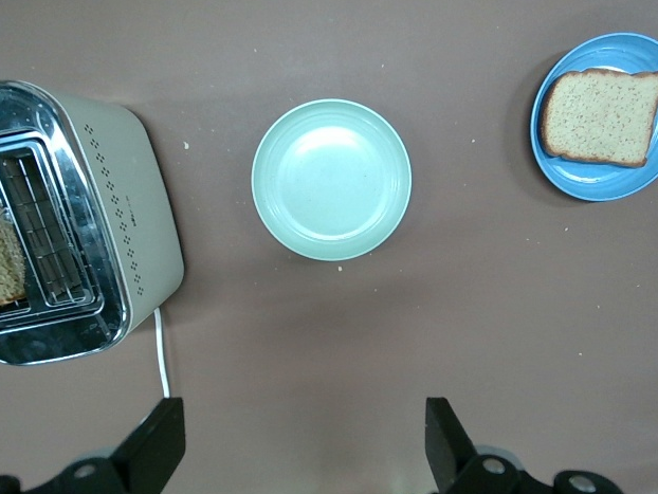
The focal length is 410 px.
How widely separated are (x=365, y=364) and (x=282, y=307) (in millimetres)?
146

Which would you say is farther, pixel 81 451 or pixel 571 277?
pixel 81 451

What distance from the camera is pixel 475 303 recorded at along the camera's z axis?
0.572m

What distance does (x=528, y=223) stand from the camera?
54.9 cm

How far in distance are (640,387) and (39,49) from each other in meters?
0.937

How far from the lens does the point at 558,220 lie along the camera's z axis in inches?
21.61

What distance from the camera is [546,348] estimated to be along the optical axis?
1.934 ft

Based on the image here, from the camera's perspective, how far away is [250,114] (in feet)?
1.681

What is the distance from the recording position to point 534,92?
1.683ft

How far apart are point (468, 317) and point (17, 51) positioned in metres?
0.665

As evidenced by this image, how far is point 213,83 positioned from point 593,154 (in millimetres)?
483

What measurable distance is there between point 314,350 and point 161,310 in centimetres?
22.1

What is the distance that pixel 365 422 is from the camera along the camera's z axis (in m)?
0.611

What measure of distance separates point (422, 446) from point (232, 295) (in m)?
0.371

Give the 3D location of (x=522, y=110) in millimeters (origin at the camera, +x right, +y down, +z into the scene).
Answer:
(246, -174, 517)

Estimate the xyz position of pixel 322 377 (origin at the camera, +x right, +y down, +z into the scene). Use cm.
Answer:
(-1.0, 18.9, 59.3)

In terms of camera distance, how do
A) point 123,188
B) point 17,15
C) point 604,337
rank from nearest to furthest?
1. point 123,188
2. point 17,15
3. point 604,337

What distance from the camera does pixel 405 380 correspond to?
596 millimetres

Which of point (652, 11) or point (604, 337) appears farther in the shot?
point (604, 337)

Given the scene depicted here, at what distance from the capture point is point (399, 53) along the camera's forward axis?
0.500 m

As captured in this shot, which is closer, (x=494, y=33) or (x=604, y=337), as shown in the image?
(x=494, y=33)

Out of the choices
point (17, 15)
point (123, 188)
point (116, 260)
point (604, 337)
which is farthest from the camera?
point (604, 337)

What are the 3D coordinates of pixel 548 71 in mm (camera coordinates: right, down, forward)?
(275, -220, 508)
